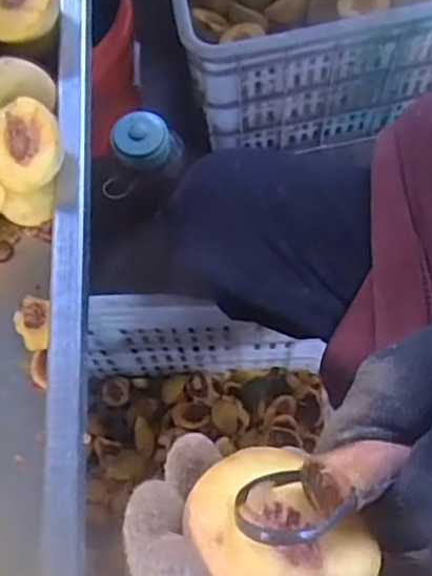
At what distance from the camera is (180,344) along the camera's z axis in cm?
72.9

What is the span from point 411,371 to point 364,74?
2.397ft

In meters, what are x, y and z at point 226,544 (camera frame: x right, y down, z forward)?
(0.003, 0.080, 0.203)

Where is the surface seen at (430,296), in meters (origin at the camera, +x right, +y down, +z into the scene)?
(0.149, 0.006, 0.443)

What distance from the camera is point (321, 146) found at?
3.323 ft

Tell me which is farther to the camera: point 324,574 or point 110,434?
point 110,434

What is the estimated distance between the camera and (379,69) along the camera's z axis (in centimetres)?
86.5

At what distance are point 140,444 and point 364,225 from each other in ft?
1.602

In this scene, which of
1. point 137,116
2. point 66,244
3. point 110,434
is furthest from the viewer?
point 110,434

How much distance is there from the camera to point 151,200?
727 mm

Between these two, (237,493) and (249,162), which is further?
(249,162)

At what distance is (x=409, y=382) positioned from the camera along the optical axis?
22.5 centimetres

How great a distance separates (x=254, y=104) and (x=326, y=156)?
201 mm

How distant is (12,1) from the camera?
478mm

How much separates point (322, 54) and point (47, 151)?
486mm

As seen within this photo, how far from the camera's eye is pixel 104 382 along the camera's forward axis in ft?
2.765

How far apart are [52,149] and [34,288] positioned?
0.365ft

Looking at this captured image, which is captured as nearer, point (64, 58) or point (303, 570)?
point (303, 570)

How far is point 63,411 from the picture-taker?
16.20 inches

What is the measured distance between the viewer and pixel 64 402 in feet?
1.348

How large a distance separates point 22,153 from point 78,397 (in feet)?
0.558

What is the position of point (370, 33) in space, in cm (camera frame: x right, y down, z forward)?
(19.0, -31.4, 77.7)

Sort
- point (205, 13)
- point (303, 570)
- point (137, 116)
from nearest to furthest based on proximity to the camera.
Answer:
point (303, 570) < point (137, 116) < point (205, 13)
